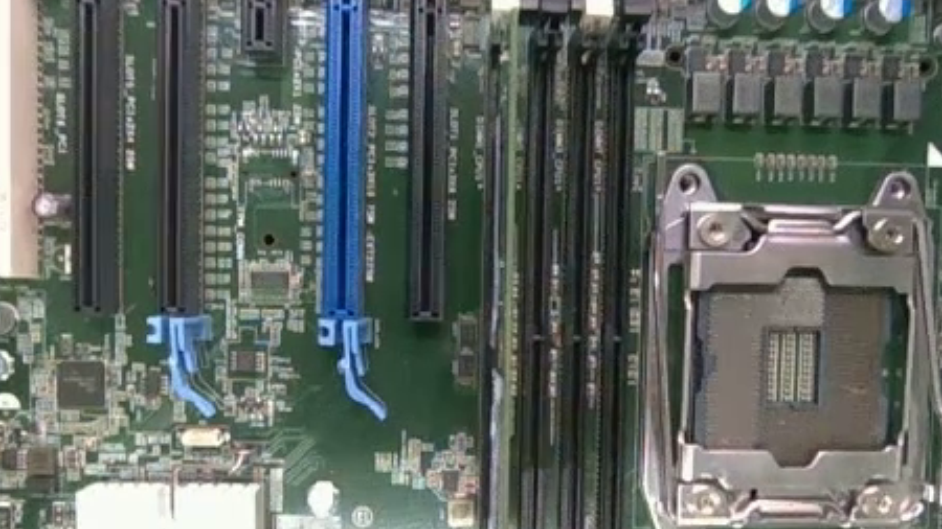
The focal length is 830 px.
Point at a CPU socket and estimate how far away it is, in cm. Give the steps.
Pixel: (798, 417)
Edge pixels: (797, 205), (797, 527)
Size in the image = 527 - 205 = 322 px
True size ≈ 8.4 cm
Depth = focal length · true size / size in the image = 830 · 8.4 / 322 = 21.7 cm
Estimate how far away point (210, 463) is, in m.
0.212
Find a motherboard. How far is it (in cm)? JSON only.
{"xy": [612, 218], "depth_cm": 21.2}
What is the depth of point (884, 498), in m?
0.215
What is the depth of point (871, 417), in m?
0.217
